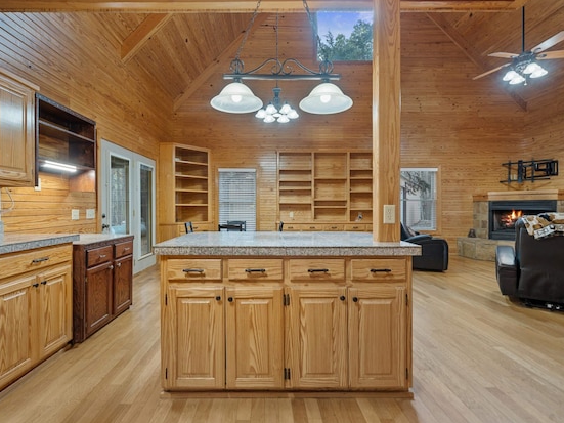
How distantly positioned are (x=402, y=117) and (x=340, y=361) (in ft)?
21.2

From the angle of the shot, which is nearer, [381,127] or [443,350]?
[381,127]

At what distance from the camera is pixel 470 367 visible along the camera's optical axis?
7.59 ft

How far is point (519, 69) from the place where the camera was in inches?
185

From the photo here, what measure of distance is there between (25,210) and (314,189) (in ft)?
17.0

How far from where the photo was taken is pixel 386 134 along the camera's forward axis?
2.06 metres

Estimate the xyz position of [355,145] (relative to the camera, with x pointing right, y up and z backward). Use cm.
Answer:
(170, 152, -694)

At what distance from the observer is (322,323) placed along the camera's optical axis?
1.88m

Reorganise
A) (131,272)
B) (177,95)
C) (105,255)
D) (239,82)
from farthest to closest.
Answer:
(177,95) → (131,272) → (105,255) → (239,82)

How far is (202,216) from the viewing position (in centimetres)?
658

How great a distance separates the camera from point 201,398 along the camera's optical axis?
6.17 ft

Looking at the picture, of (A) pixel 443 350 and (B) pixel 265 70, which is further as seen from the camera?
(B) pixel 265 70

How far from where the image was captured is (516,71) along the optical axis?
4746 millimetres

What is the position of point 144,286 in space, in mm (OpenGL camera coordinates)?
(-2054, -1114, -4344)

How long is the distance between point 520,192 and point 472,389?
19.7 feet

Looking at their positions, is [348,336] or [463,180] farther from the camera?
[463,180]

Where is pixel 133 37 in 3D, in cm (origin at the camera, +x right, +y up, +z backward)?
(-220, 257, -426)

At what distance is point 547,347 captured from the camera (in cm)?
262

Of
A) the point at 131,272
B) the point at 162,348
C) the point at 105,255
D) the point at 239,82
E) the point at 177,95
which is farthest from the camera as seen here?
the point at 177,95

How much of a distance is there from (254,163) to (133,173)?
8.86 feet

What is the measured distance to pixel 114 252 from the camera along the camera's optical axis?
2.96m

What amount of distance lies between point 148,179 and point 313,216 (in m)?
3.53

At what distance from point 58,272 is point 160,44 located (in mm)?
4204
